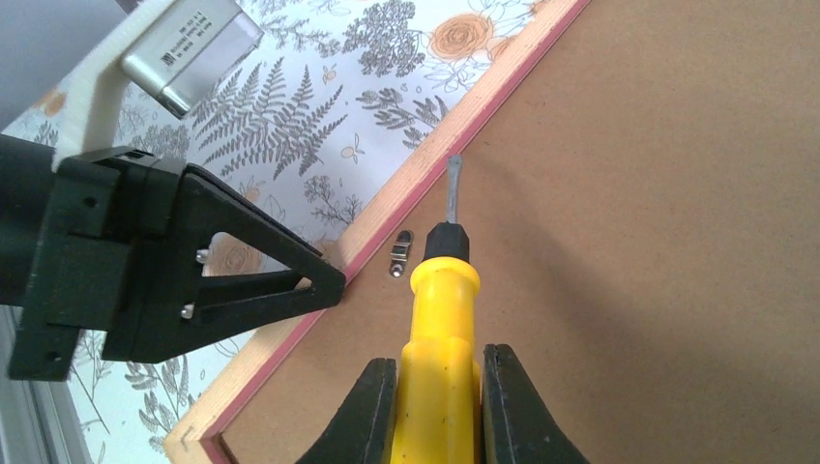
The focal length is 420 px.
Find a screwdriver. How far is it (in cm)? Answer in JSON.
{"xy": [436, 434], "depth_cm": 7.7}
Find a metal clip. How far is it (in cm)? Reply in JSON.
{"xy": [399, 251], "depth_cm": 19.5}
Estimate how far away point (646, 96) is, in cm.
19.2
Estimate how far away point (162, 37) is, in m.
0.13
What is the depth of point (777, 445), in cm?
12.9
